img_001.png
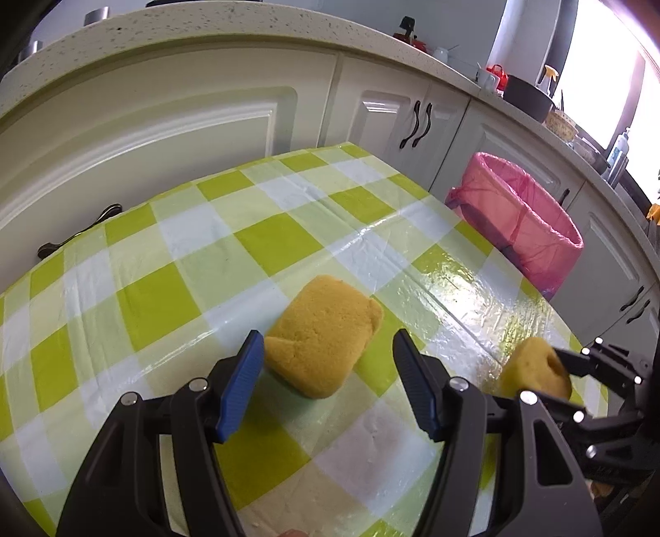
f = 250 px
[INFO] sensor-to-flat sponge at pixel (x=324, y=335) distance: 132 mm.
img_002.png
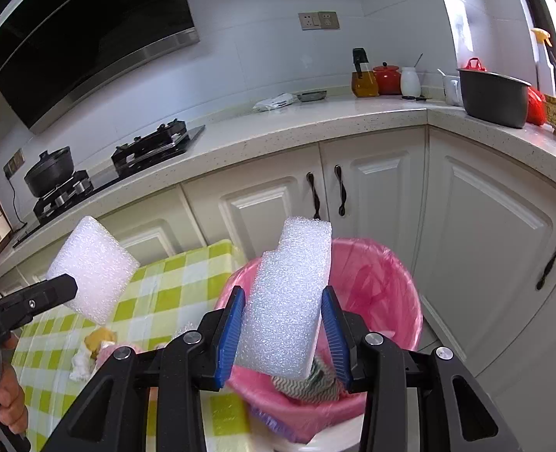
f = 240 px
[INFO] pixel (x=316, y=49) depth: 809 mm.
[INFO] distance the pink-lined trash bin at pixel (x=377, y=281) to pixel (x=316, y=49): 978 mm.
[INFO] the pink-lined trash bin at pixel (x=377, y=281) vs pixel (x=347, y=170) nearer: The pink-lined trash bin at pixel (x=377, y=281).
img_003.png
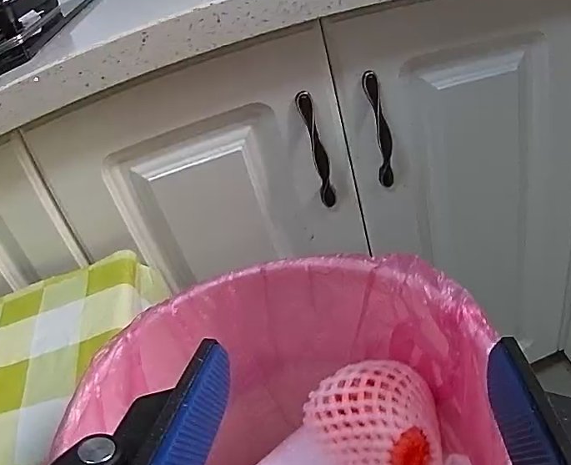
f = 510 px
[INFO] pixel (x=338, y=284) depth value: 303 mm.
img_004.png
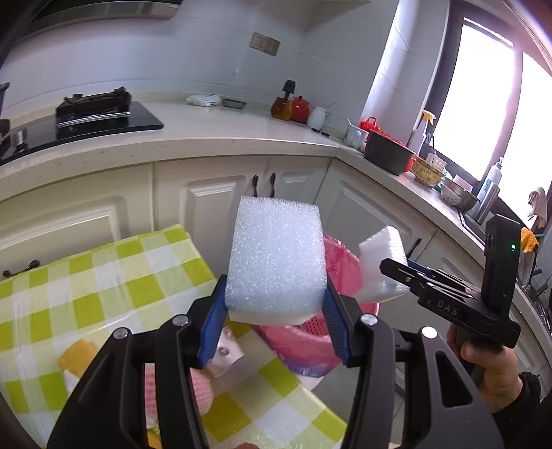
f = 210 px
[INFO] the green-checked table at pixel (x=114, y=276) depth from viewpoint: 286 mm.
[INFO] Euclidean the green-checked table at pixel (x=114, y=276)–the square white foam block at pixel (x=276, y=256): 339 mm.
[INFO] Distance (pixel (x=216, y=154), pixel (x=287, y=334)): 340 mm.
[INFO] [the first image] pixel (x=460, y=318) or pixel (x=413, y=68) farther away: Pixel (x=413, y=68).
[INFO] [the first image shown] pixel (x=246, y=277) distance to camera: 182 mm.
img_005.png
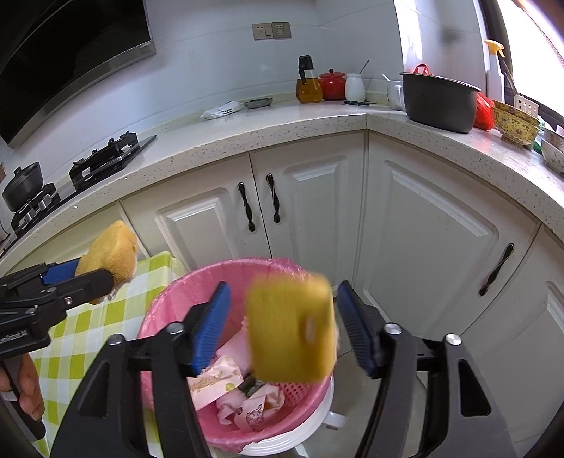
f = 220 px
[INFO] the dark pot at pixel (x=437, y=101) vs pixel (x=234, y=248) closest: The dark pot at pixel (x=437, y=101).
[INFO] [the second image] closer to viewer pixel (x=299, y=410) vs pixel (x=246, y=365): Pixel (x=246, y=365).
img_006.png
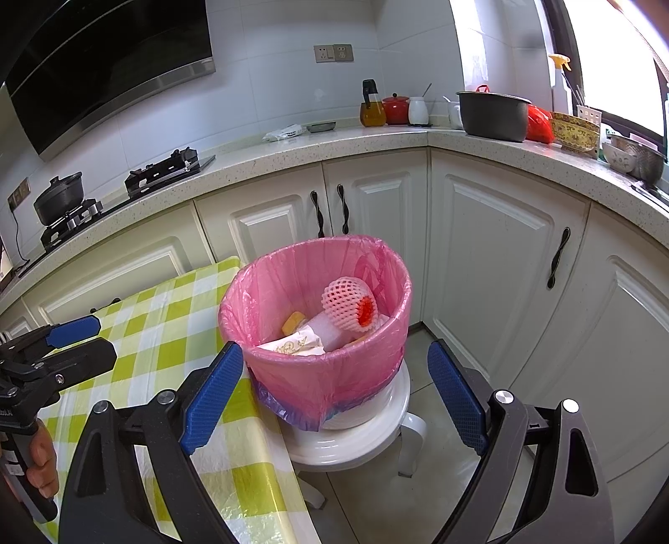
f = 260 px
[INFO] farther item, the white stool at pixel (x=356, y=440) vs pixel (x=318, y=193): Pixel (x=318, y=193).
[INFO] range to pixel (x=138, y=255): 477 mm.
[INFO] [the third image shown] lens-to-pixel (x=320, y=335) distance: 334 mm.
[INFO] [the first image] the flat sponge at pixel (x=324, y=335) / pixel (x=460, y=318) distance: 133 mm.
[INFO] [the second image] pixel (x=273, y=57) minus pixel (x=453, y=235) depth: 307 mm.
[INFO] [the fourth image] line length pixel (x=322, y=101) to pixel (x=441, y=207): 729 mm.
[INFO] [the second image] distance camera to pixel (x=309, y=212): 547 mm.
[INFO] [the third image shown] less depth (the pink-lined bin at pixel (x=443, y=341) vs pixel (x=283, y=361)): The pink-lined bin at pixel (x=443, y=341).
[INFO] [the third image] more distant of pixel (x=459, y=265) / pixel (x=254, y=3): Pixel (x=459, y=265).
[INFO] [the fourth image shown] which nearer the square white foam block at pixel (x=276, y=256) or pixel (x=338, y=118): The square white foam block at pixel (x=276, y=256).
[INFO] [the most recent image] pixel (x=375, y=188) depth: 618 mm.
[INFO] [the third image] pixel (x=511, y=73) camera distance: 486 mm.
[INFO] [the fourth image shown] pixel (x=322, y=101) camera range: 899 mm.
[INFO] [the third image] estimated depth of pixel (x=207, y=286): 314 mm.
